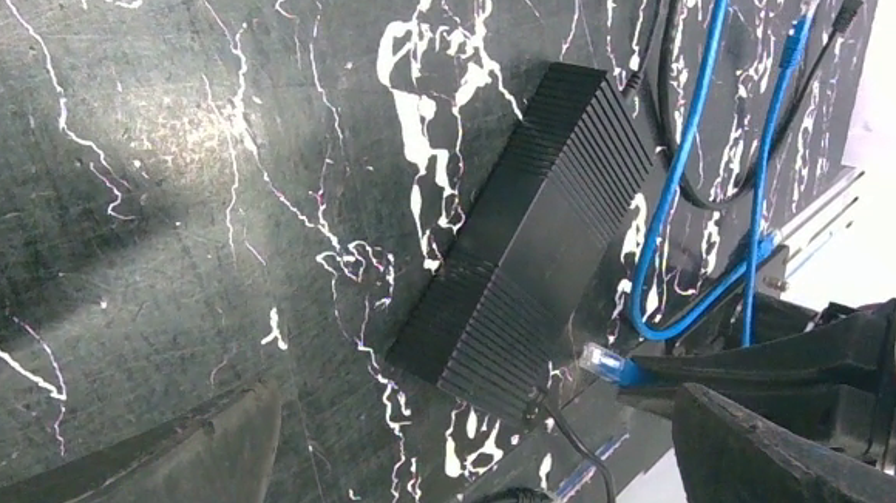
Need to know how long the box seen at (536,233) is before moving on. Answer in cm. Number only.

13.7

